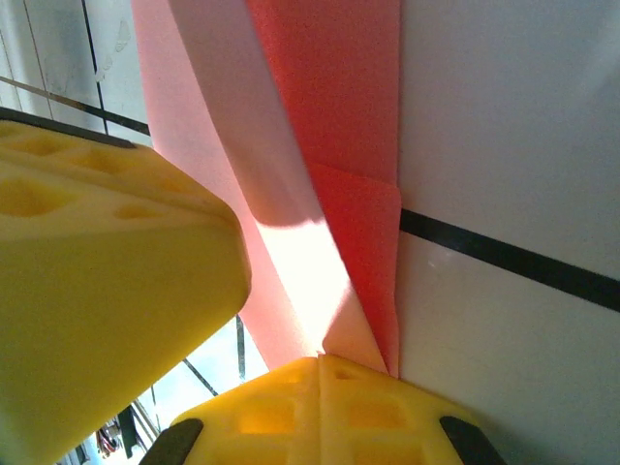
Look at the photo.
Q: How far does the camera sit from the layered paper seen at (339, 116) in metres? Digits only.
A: 0.070
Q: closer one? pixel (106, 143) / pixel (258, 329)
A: pixel (106, 143)
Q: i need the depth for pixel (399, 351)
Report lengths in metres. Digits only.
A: 0.075
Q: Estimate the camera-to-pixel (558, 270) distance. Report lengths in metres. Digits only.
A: 0.051
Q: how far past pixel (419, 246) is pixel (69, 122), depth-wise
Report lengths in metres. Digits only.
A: 0.143
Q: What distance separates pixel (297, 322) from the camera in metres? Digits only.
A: 0.095
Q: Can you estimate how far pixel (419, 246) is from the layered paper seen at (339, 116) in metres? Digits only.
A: 0.027
